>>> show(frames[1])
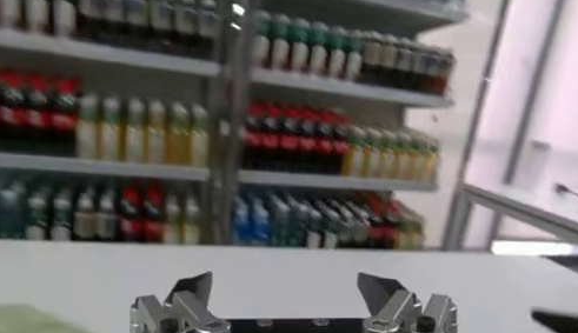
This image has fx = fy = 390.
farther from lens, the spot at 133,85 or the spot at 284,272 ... The spot at 133,85.
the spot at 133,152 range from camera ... 1.28 meters.
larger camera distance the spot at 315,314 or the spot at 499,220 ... The spot at 499,220.
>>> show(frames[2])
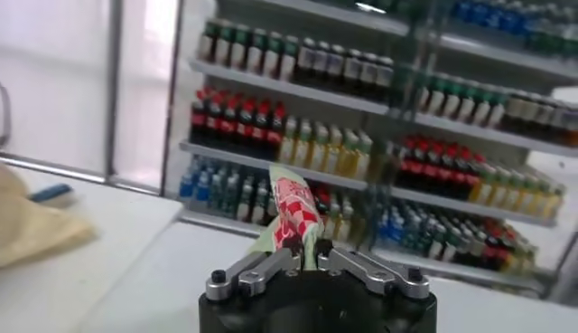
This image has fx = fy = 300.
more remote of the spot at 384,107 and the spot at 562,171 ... The spot at 562,171.
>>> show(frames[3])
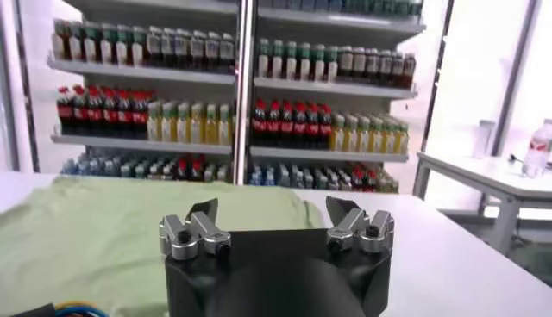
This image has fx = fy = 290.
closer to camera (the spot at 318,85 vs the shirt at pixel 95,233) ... The shirt at pixel 95,233.
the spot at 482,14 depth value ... 2.04 meters.
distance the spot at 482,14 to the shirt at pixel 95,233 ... 2.64 meters.
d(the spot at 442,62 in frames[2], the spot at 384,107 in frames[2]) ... 0.50 meters.
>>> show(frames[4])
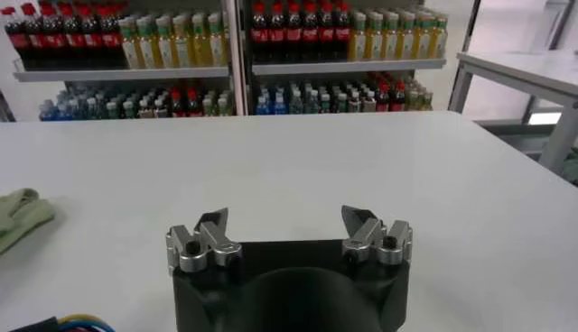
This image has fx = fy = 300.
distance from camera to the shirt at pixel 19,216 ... 0.33 meters.
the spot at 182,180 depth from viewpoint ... 0.40 meters.
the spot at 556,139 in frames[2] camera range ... 1.43 meters.
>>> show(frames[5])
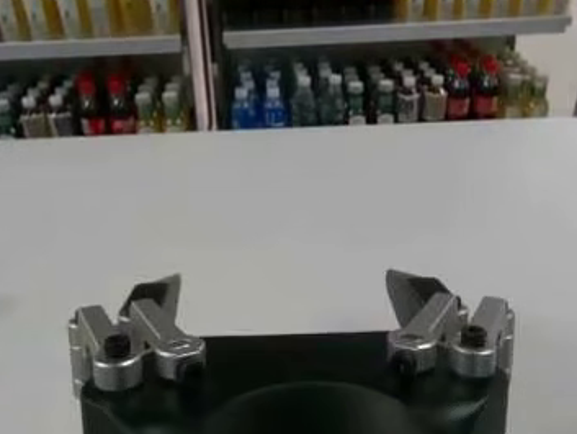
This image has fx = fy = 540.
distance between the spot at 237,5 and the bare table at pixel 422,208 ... 1.03 meters.
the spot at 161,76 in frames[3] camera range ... 1.41 meters.
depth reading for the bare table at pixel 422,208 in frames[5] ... 0.45 meters.
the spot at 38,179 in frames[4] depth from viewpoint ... 0.40 meters.
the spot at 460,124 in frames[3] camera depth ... 2.25 meters.
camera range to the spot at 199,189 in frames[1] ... 1.52 meters.
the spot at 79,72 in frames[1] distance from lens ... 1.44 meters.
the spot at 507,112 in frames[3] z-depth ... 2.21 meters.
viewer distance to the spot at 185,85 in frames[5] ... 1.46 meters.
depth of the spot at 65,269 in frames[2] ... 0.43 meters.
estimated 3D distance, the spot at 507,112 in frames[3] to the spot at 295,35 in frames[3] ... 1.80 meters.
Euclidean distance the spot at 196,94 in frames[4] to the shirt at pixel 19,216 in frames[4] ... 1.14 meters.
